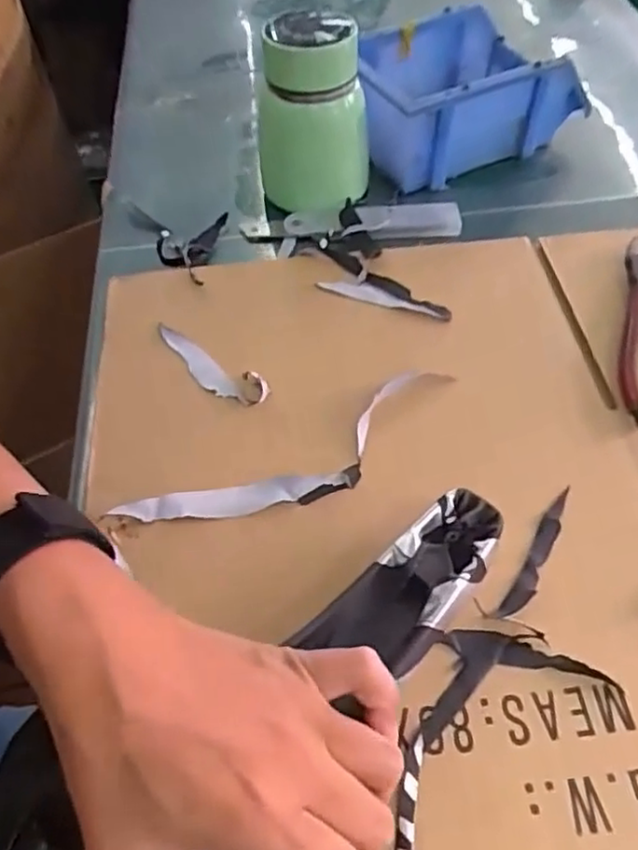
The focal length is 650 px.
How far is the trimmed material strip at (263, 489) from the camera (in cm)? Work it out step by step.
Edges: (139, 523), (453, 380)
Real span ≈ 18.5 cm
Apparent span = √((453 − 139)² + (523 − 380)²) = 345 px
Depth = focal length × real span ÷ apparent span = 650 × 18.5 ÷ 345 = 34.9 cm
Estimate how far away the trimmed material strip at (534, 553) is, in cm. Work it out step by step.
Edges: (568, 487), (504, 618)
Real span ≈ 7.2 cm
Apparent span = √((568 − 504)² + (618 − 487)²) = 146 px
Depth = focal length × real span ÷ apparent span = 650 × 7.2 ÷ 146 = 32.1 cm
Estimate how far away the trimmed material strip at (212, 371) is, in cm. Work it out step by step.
Edges: (159, 335), (269, 392)
Real span ≈ 7.5 cm
Apparent span = √((269 − 159)² + (392 − 335)²) = 124 px
Depth = focal length × real span ÷ apparent span = 650 × 7.5 ÷ 124 = 39.3 cm
